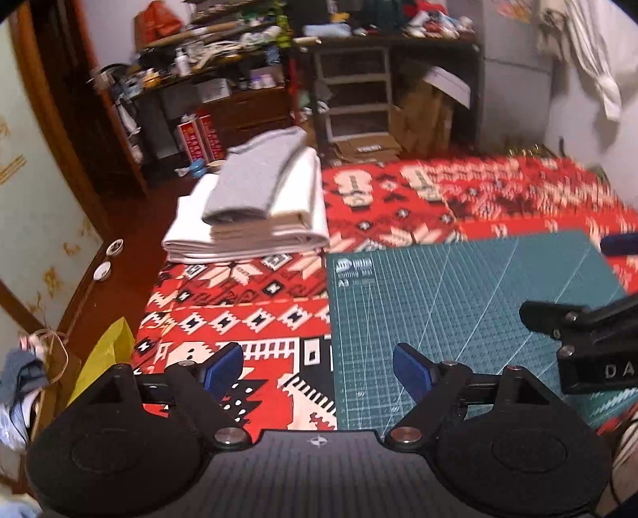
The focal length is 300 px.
Prompt: From the viewpoint of this shot, is the red patterned blanket seen at column 247, row 316 under 70 cm away?
Response: yes

Prompt: How far back from the green cutting mat seen at column 460, row 304 is the folded clothes seen at column 255, row 207 along the optical axis in cm? Number only.
Response: 4.8

Prompt: distance from the green cutting mat seen at column 460, row 304 to the point at column 126, row 271 in cm? Number only.
Response: 145.5

Prompt: how far away is the point at column 309, row 252 from the camera in this shot
Use cm. Number only.
Response: 41.8

Prompt: Which one is closer to the lens, the point at column 126, row 271 or the point at column 379, row 213, in this image?
Response: point at column 379, row 213

